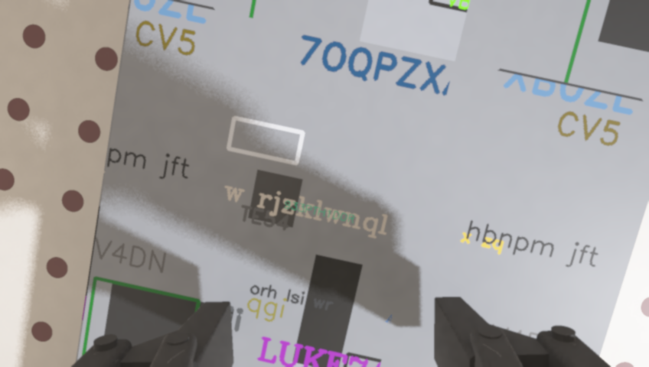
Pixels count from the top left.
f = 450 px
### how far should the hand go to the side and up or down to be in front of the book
The sideways and vertical offset from the gripper's axis to the book is 11 mm right and 42 mm up.

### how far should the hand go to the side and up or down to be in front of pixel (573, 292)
The sideways and vertical offset from the gripper's axis to pixel (573, 292) is 69 mm right and 8 mm up.

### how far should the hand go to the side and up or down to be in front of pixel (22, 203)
The sideways and vertical offset from the gripper's axis to pixel (22, 203) is 112 mm left and 26 mm up.

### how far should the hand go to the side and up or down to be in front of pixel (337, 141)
The sideways and vertical offset from the gripper's axis to pixel (337, 141) is 1 mm right and 51 mm up.

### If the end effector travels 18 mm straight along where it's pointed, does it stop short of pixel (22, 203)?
Yes.

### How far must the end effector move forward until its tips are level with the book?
The remaining forward travel before the fingers are even with the book is 10 mm.

